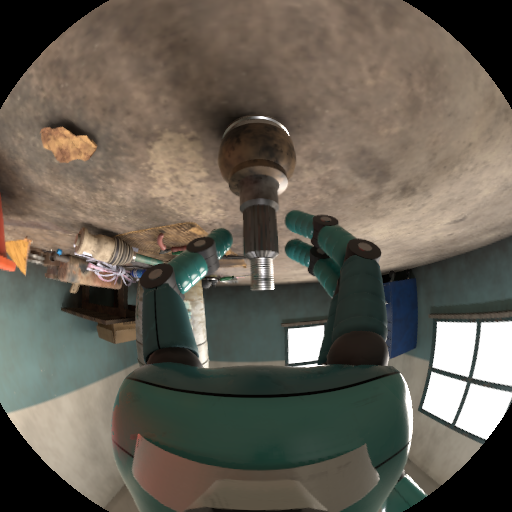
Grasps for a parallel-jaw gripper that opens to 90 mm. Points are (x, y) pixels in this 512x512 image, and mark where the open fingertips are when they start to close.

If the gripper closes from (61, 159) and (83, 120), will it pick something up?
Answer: Yes

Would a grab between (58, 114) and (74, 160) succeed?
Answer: Yes

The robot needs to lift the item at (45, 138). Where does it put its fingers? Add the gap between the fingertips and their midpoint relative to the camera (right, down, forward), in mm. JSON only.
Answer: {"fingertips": [[43, 150], [50, 112]], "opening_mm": 65, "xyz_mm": [-216, -126, 52]}

